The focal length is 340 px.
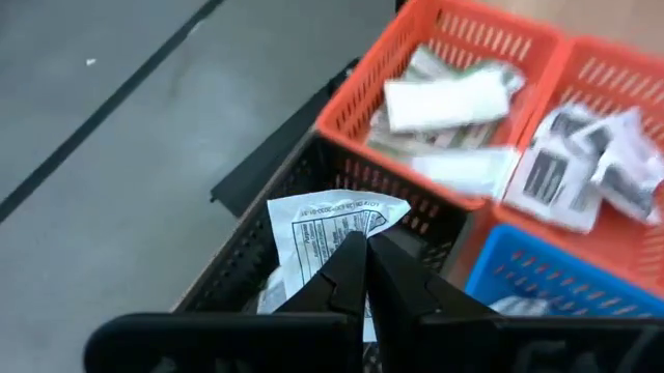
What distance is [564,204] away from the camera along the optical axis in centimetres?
22.4

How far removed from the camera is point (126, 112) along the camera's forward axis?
1.33 meters

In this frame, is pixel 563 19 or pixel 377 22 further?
pixel 377 22

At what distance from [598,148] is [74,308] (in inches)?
53.53

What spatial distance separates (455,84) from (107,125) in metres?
1.46

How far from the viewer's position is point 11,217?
1.19m

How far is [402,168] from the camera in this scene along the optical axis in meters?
0.19

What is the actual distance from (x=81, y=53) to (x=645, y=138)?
6.268 feet

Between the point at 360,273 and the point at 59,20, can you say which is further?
the point at 59,20

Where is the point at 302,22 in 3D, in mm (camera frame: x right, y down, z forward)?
(-139, -721, 1434)

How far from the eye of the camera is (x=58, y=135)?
1.31 m

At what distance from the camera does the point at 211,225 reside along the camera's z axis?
1.12 meters

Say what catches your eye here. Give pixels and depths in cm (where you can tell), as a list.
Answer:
- black bin [269,245]
- orange bins [516,126]: 20.2 cm
- sachet [331,230]

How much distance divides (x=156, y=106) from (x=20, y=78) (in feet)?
2.23

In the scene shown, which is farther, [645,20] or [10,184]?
[10,184]

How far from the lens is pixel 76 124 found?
1324mm

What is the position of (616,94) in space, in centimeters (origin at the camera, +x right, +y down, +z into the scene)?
(20.0, -6.8, 23.6)

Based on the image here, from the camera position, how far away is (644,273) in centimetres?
20.4
